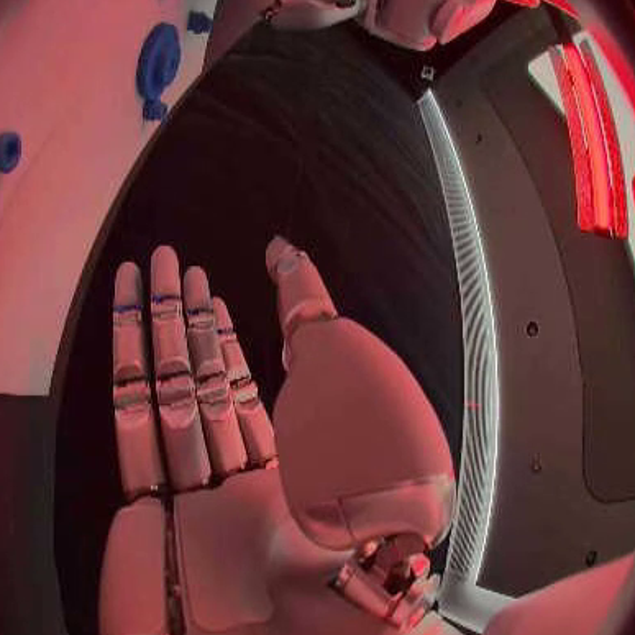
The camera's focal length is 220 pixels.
the spot at pixel column 384, row 309 camera distance (mm) = 872
sensor-to-spot at pixel column 189, row 135 distance (mm) = 524
the spot at pixel column 271, row 141 observed depth (mm) = 716
